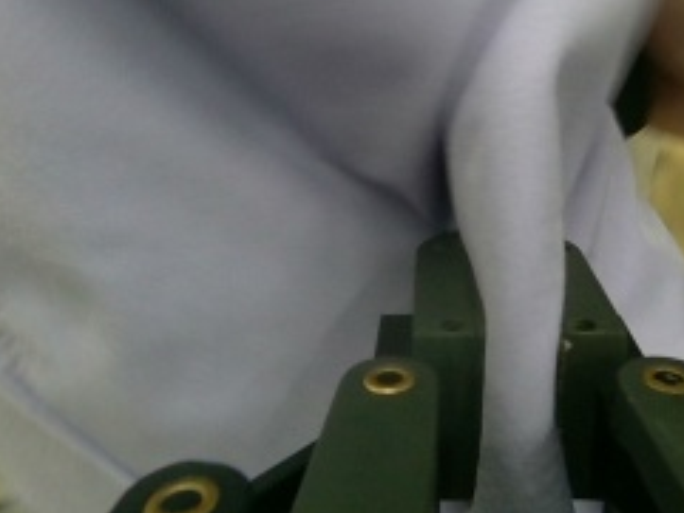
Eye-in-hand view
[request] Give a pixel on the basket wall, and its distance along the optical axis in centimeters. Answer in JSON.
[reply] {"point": null, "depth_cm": null}
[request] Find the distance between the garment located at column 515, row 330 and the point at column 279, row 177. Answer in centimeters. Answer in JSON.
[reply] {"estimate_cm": 5.3}
